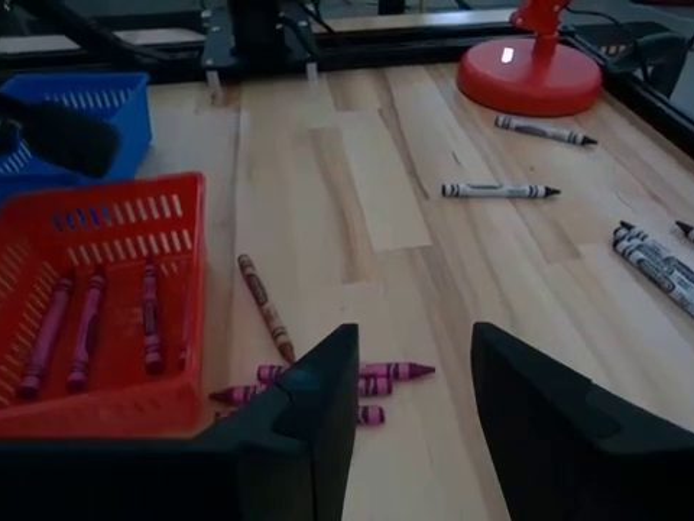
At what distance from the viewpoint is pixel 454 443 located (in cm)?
21.9

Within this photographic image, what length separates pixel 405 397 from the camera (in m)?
0.238

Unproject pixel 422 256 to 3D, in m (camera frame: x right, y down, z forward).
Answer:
(0.051, -0.002, 0.312)

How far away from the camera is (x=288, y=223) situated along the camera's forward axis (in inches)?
13.48

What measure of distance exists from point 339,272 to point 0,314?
0.186 metres

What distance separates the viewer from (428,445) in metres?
0.219

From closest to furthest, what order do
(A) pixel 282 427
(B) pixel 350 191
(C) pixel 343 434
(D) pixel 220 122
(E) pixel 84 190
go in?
(A) pixel 282 427, (C) pixel 343 434, (E) pixel 84 190, (B) pixel 350 191, (D) pixel 220 122

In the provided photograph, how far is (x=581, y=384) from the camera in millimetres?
72

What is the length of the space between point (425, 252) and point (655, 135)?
0.915 ft

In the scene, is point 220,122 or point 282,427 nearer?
point 282,427

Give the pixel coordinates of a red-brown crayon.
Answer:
(265, 307)

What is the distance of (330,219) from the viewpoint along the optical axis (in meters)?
0.345

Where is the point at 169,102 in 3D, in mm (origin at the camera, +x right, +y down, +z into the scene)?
(-181, -162, 490)

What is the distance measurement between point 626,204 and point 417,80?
0.266m

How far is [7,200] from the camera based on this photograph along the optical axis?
0.273 meters

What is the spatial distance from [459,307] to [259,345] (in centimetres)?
11.9

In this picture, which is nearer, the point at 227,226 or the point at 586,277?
the point at 586,277

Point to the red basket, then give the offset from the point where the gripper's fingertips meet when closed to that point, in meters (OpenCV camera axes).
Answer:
(62, 313), offset (-0.183, 0.012, 0.174)

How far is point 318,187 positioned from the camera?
374 millimetres
